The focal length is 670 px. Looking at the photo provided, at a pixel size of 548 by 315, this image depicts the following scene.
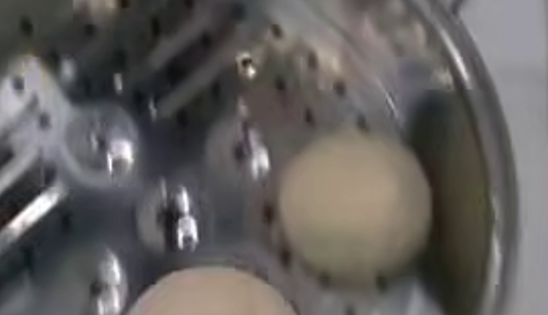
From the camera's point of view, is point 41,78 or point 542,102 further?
point 542,102

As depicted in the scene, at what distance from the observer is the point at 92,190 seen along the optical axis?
1.078 feet

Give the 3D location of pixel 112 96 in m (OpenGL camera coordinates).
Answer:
(-0.083, 0.031, -0.343)

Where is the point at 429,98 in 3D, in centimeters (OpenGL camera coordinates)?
(7.2, 2.7, -33.8)

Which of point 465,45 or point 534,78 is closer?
point 465,45

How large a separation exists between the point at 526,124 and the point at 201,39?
330 millimetres

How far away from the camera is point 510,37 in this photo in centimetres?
59.7

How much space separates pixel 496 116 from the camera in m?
0.318

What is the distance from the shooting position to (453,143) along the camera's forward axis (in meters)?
0.328

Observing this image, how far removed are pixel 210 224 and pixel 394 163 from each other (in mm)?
94

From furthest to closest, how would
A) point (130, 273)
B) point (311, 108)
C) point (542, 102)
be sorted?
point (542, 102) > point (311, 108) > point (130, 273)

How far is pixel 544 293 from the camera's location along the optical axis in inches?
22.21

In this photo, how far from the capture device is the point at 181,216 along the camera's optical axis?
0.336 meters

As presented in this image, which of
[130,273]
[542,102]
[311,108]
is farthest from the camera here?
[542,102]

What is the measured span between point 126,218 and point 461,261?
160mm

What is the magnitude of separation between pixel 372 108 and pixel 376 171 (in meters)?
0.048

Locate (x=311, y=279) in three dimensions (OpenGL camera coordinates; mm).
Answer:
(19, -62, -343)

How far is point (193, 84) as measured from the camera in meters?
0.354

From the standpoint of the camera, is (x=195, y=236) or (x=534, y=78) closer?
(x=195, y=236)

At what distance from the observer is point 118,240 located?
32.5 centimetres

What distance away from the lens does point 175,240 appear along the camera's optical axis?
0.332 m

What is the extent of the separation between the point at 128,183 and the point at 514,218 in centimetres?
18.0

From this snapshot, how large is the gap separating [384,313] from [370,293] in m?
0.012
